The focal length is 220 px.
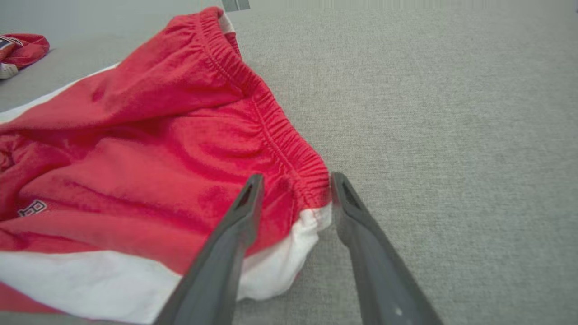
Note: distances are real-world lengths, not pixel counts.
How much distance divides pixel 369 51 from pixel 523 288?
198mm

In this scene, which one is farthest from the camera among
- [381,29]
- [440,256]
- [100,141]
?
[381,29]

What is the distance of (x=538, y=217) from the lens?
10.4 centimetres

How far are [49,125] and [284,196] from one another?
17.5cm

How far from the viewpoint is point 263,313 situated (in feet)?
0.343

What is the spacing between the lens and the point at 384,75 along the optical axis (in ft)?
0.601

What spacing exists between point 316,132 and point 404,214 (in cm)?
7.6

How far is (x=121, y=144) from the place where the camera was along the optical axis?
0.493ft

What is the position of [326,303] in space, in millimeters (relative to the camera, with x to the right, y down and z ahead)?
(17, 64, 101)

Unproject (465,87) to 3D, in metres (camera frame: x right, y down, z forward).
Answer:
(0.131, -0.056, 0.162)

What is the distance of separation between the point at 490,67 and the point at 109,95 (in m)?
0.288

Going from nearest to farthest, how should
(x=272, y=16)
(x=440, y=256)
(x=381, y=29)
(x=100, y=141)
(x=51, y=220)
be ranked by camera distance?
(x=440, y=256) → (x=51, y=220) → (x=100, y=141) → (x=381, y=29) → (x=272, y=16)

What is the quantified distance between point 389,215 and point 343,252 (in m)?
0.031

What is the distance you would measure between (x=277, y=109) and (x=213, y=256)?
0.102m

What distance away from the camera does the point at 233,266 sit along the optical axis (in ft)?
0.230

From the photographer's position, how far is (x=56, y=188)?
0.139m

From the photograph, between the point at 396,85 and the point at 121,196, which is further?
the point at 396,85

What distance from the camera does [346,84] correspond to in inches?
7.19

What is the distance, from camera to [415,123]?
149 mm

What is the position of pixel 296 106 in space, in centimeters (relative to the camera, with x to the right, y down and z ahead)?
(0.6, -4.3, 17.5)

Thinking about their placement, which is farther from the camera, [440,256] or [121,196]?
[121,196]

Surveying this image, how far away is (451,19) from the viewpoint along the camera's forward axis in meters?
0.232

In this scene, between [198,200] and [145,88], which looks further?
[145,88]
